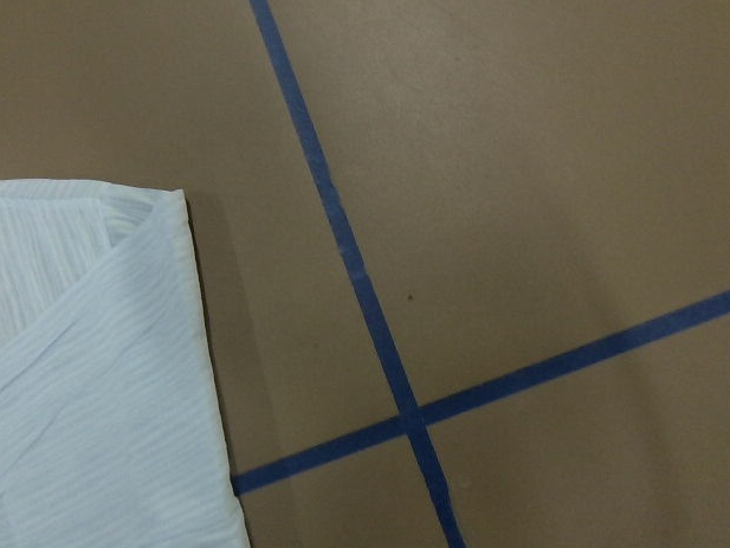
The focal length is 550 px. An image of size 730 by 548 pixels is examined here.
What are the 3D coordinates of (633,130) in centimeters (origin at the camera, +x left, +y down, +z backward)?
(-13.4, -7.2, -27.2)

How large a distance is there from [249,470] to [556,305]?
0.175 metres

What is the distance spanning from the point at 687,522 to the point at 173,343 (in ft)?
0.851

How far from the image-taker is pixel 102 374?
0.977 feet

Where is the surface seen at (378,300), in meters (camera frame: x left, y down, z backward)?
(-0.007, 0.013, -0.282)

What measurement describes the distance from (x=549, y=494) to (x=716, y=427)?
3.22 inches

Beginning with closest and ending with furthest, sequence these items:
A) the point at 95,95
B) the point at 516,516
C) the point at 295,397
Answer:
the point at 516,516 → the point at 295,397 → the point at 95,95

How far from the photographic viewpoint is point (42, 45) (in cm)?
33.9

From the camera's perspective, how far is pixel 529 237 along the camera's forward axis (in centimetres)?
27.3

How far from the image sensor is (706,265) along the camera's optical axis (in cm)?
25.8

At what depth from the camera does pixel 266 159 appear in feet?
0.994

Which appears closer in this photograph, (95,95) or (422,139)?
(422,139)

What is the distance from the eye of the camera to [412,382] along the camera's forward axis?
27.3 cm

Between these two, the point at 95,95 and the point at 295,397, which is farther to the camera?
the point at 95,95

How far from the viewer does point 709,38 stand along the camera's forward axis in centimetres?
27.2

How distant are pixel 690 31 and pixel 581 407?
19.7cm

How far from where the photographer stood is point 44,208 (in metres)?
0.321

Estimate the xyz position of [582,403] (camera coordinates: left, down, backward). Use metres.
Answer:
(-0.103, 0.061, -0.258)

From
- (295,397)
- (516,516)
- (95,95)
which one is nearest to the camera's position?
(516,516)

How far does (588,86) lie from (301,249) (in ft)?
0.559

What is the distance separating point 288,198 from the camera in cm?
29.8

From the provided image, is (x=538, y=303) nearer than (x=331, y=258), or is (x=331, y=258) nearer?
(x=538, y=303)
